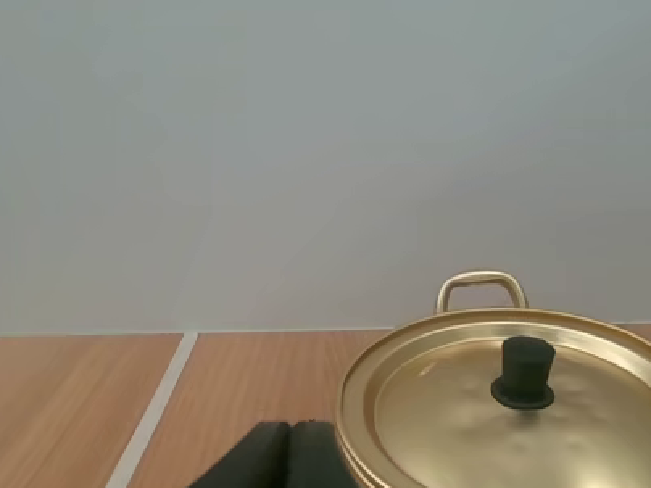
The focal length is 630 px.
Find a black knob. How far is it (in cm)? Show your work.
Position in the image: (522, 388)
Opposite edges: (522, 408), (524, 337)
Span in pixels = sqrt((524 - 522)^2 + (408 - 337)^2) = 71 px
Actual span ≈ 3.1 cm
Depth = focal length * actual span / span in pixels = 630 * 3.1 / 71 = 27.5 cm
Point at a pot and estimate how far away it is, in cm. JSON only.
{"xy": [545, 453], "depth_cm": 24.8}
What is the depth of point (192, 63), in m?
0.407
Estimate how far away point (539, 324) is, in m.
0.345
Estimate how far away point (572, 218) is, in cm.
45.4
